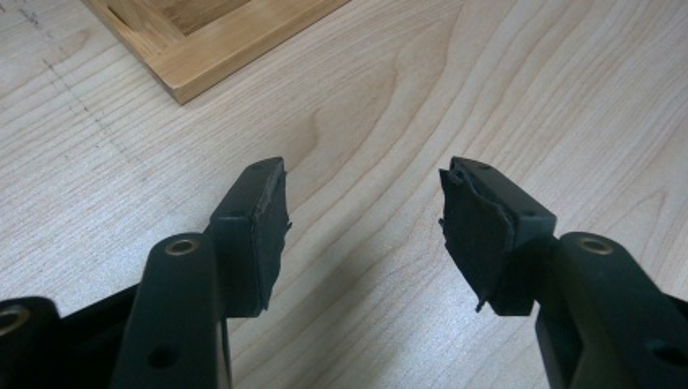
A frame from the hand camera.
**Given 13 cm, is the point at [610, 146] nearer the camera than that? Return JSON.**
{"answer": false}

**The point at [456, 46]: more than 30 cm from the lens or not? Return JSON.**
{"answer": false}

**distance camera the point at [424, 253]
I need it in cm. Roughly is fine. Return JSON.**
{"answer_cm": 14}

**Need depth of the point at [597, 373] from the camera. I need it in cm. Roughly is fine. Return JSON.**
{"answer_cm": 5}

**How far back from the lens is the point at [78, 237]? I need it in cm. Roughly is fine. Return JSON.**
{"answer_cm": 12}

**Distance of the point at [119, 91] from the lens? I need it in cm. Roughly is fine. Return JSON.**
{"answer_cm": 15}

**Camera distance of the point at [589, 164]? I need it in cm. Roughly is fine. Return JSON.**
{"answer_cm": 16}

